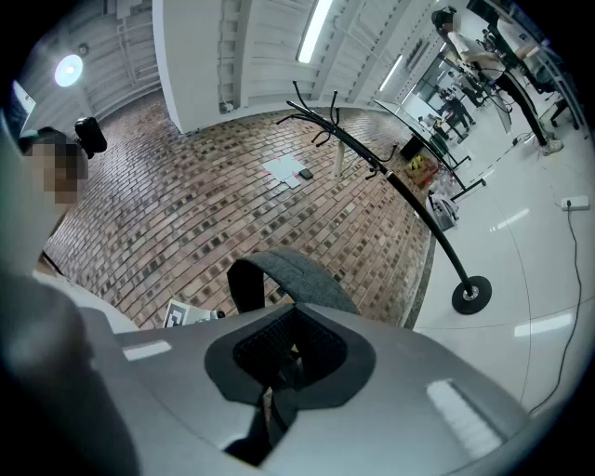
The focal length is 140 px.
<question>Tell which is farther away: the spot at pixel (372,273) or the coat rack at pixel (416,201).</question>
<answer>The spot at pixel (372,273) is farther.</answer>
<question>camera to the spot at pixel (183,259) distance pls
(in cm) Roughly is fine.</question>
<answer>It's 61 centimeters away.</answer>
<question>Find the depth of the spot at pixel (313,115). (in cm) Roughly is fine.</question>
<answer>Close to 66 centimeters.</answer>
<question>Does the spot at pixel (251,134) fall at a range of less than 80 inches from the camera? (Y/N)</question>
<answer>Y</answer>
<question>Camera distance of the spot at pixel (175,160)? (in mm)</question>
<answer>Looks like 807 millimeters.</answer>
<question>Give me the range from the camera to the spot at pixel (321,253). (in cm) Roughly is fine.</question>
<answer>Somewhere near 83 centimeters.</answer>
